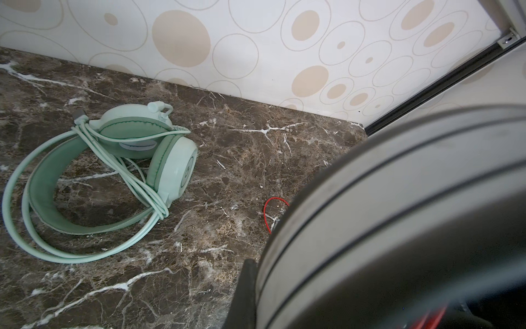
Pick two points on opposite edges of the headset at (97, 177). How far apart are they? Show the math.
Actual size ≈ 17.6 cm
Edge pixels: (58, 135), (147, 232)
Size in the image = sqrt((147 - 58)^2 + (232 - 135)^2) = 132 px
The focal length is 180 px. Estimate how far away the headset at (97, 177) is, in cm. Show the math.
Distance from the camera = focal length * actual size / size in the image = 180 * 17.6 / 132 = 24.0 cm
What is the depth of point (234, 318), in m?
0.06
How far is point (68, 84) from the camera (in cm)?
32.5
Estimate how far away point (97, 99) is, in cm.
33.8
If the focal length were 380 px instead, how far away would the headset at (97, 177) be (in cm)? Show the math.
Distance from the camera = focal length * actual size / size in the image = 380 * 17.6 / 132 = 50.7 cm
